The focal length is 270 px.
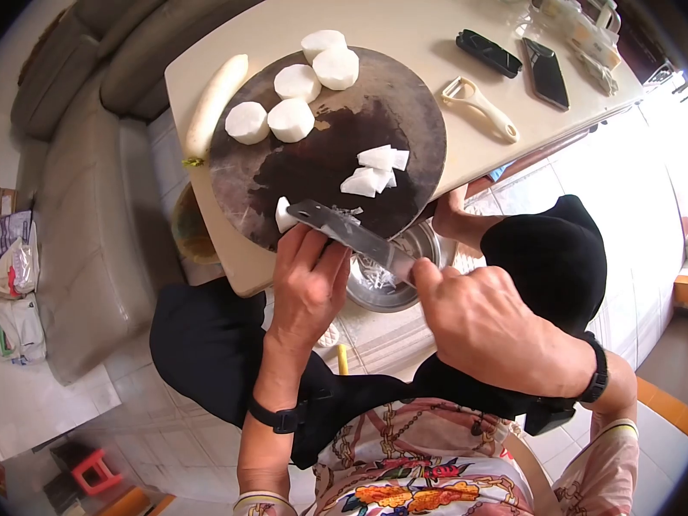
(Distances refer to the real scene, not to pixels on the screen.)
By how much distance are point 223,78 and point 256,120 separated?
14.3 cm

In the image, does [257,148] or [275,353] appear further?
[257,148]

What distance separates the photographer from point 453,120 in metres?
0.314

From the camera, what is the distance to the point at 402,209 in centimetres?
28.0

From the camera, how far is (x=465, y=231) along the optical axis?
0.516 m

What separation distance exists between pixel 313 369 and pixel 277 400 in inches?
6.12

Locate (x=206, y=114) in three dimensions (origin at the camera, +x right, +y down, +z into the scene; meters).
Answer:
(-0.196, -0.212, 0.305)

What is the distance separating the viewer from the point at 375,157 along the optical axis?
275mm

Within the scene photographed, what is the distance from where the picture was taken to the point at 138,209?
72.4 cm

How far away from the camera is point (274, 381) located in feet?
0.856

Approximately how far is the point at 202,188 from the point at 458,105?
0.402 meters

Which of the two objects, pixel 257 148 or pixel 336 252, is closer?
pixel 336 252

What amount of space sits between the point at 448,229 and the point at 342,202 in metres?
0.369

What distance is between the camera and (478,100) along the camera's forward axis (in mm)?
285

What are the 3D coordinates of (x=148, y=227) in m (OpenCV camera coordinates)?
(-0.684, -0.119, 0.742)

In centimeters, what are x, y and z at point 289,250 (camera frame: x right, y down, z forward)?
(-5.3, -0.8, 25.4)

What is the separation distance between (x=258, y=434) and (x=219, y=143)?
0.388 meters

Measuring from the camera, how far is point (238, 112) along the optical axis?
0.280 meters

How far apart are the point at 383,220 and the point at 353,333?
580mm

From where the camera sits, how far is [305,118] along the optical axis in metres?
0.287
